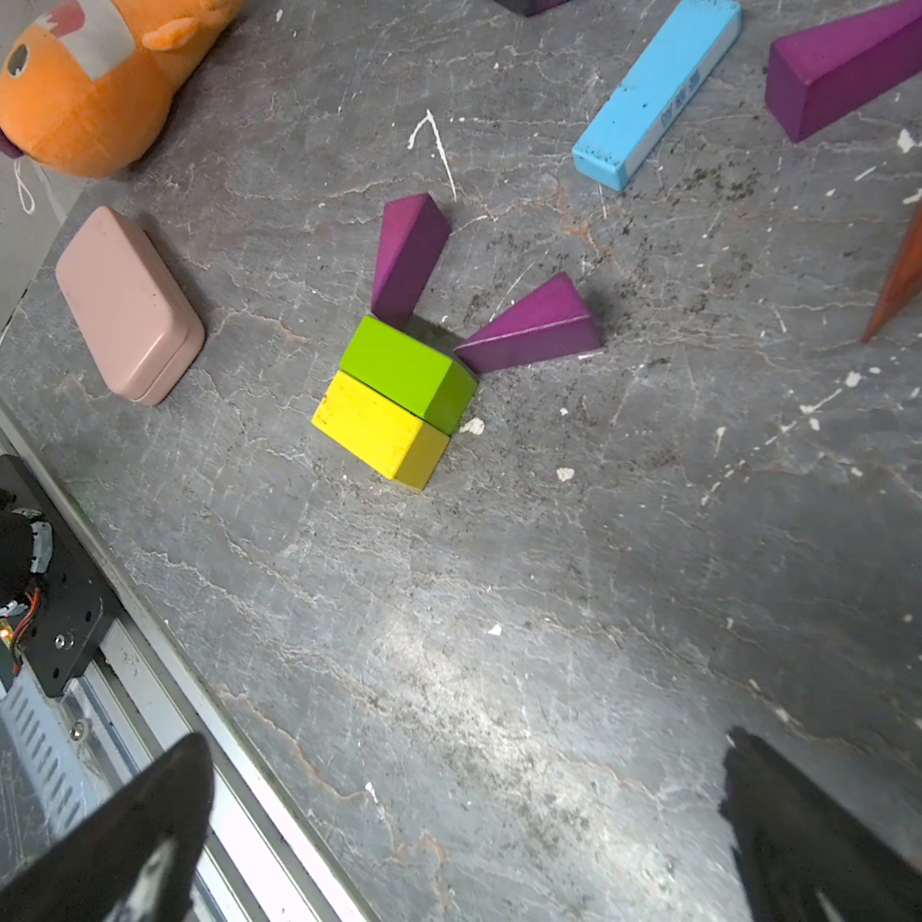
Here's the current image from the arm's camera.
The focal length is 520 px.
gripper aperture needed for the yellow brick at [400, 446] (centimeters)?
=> ~2.8 centimeters
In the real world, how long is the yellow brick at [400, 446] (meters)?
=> ~0.065 meters
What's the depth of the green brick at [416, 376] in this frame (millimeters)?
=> ~241 millimeters
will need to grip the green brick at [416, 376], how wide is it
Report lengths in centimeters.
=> ~2.9 centimeters
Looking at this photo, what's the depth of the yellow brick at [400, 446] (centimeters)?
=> ~23.6 centimeters
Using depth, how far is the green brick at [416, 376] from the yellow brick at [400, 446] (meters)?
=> ~0.032 meters
